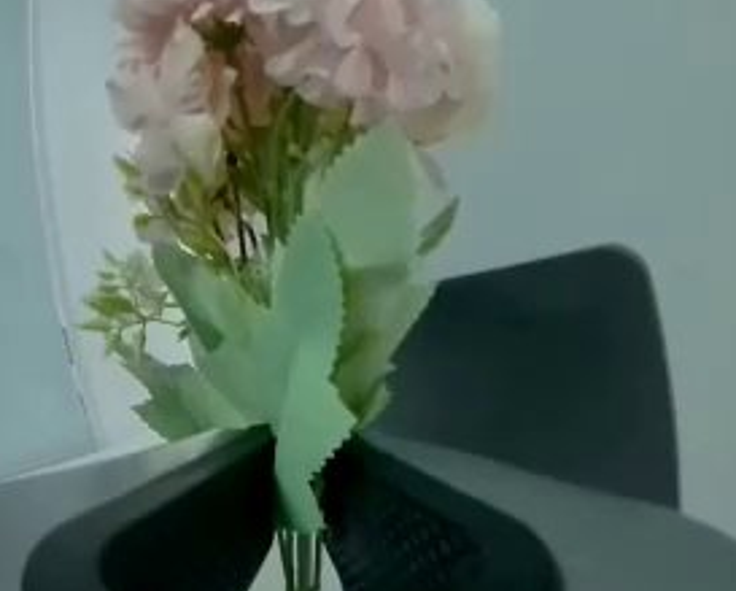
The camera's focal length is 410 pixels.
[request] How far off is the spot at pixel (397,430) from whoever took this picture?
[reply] It's 34.0 centimeters away.
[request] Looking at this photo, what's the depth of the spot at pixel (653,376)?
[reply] It's roughly 18.0 centimeters from the lens.
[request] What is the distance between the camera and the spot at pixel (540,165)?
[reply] I'd estimate 36.0 centimeters.
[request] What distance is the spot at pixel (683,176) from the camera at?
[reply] 27.7 centimeters, roughly.
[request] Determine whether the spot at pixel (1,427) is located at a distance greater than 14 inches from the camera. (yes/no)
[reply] Yes
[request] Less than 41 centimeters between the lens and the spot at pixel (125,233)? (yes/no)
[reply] No
